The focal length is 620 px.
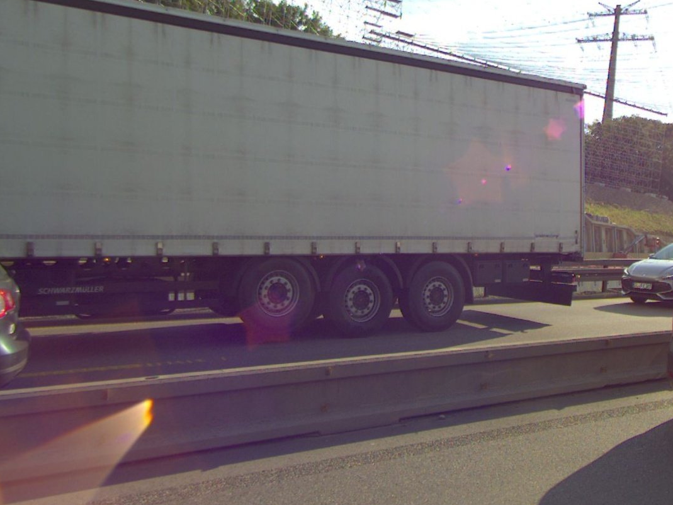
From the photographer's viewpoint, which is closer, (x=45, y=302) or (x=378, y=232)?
(x=45, y=302)

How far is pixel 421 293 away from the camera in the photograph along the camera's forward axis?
943 centimetres

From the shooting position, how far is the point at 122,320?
9919mm

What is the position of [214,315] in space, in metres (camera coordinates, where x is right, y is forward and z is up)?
(-1.94, 10.40, -0.98)

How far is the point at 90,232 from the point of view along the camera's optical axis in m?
7.38

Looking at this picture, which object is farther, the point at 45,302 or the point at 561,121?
the point at 561,121

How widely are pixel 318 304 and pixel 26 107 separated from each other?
17.9ft

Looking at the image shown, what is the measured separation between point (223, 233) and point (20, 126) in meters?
2.44

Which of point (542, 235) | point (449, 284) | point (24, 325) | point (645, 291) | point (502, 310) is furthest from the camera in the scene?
point (502, 310)

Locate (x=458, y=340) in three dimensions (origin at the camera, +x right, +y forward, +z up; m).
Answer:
(1.68, 8.31, -1.15)

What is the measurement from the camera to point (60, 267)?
4873mm

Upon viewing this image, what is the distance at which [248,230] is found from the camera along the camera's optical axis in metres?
8.13

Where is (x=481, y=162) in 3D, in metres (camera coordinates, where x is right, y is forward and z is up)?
(2.35, 9.71, 1.39)

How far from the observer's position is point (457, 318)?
10019 millimetres

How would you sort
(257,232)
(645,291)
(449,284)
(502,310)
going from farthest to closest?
1. (502,310)
2. (449,284)
3. (257,232)
4. (645,291)

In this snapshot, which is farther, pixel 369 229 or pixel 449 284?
pixel 449 284

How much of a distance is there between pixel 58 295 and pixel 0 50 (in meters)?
3.50

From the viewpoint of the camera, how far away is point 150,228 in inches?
302

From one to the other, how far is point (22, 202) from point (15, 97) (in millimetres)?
1078

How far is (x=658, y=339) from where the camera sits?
13.1ft

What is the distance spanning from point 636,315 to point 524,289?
780 centimetres

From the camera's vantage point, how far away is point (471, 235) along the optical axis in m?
9.63

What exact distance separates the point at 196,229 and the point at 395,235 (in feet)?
9.41
